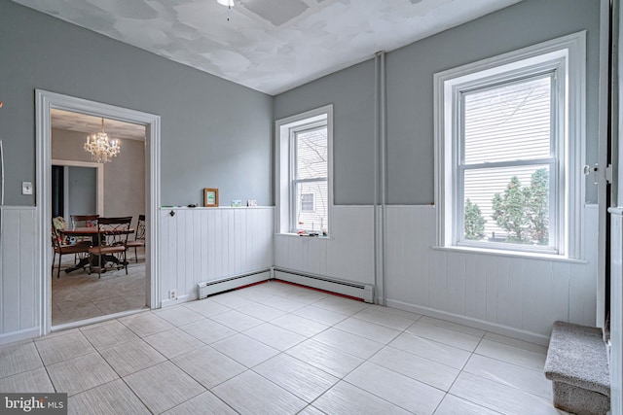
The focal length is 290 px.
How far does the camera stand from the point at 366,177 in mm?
3531

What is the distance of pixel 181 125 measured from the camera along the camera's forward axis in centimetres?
356

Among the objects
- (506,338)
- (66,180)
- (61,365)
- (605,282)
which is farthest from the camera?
(66,180)

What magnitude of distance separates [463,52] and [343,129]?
1520 millimetres

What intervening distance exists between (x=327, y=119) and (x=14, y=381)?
3.82 m

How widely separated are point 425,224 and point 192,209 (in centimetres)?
278

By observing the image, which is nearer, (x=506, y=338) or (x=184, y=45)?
(x=506, y=338)

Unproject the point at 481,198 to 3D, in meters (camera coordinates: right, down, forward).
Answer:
(1.71, -0.09, 2.88)

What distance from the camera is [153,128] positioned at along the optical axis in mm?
3299

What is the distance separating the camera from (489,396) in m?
1.77

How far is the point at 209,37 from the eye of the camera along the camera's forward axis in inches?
117

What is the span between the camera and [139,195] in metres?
7.73

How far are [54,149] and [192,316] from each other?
6.09m

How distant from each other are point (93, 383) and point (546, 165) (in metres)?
3.89

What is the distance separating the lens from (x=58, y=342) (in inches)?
97.2

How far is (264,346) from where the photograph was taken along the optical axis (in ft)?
7.91

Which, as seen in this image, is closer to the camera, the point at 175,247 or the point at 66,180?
the point at 175,247

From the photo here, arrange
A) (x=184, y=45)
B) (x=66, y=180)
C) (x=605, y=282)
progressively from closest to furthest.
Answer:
1. (x=605, y=282)
2. (x=184, y=45)
3. (x=66, y=180)

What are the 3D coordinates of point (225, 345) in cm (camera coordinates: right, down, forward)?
(-73, 117, 243)

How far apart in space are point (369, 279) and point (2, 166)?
3.71 metres

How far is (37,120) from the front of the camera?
8.38 feet

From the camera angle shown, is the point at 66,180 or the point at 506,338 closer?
the point at 506,338

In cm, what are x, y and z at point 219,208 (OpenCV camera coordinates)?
(-125, 1, 389)
